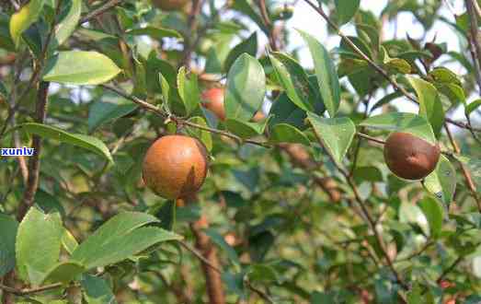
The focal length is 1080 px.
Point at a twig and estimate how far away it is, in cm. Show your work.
Location: (181, 120)
Endpoints: (100, 85), (269, 146)
Span in the image = √((269 − 100)² + (146 − 85)²) = 180 px
True span ≈ 10.7 cm
Depth = focal length × true span / span in the image = 1080 × 10.7 / 180 = 64.2 cm
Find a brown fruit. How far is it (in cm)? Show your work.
Location: (176, 166)
Endpoints: (147, 186), (204, 146)
Span in the image = √((204 − 147)² + (186 − 146)²) = 70 px
True span ≈ 4.0 cm
Depth = focal length × true span / span in the image = 1080 × 4.0 / 70 = 61.7 cm
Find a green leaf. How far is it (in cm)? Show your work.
Location: (120, 239)
Endpoints: (72, 257), (174, 233)
Span in the image = √((174 − 72)² + (257 − 233)²) = 105 px
True span ≈ 5.6 cm
Depth = focal length × true span / span in the image = 1080 × 5.6 / 105 = 57.6 cm
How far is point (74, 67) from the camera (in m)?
0.608
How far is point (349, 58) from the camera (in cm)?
72.8
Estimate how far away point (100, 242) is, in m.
0.585
